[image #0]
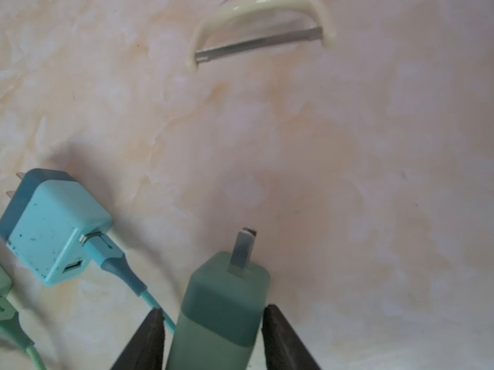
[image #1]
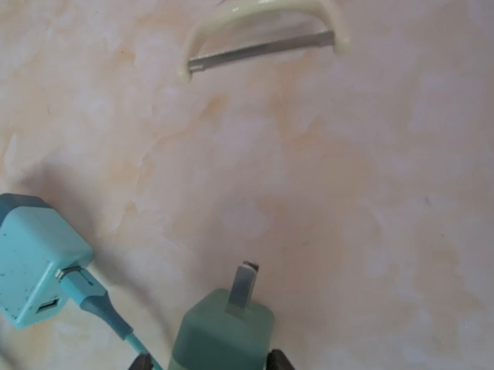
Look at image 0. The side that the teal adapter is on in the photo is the left.
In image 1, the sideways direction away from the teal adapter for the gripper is right.
